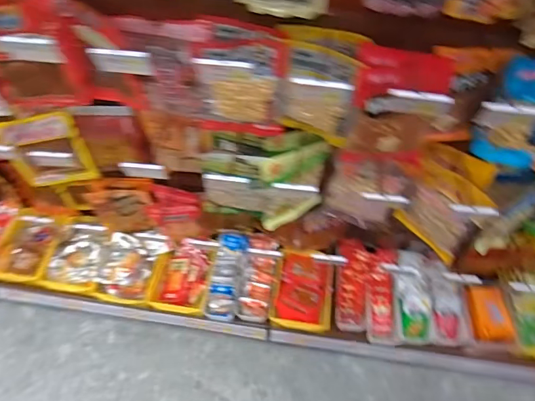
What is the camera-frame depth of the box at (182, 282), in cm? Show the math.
Edges: (190, 239), (175, 313)
Real size across the view ≈ 24.4 cm
Size in pixels = √((190 − 175)² + (313 − 239)²) = 76 px
Focal length ≈ 430 px
Depth = focal length × real size ÷ size in pixels = 430 × 24.4 ÷ 76 = 138.1 cm
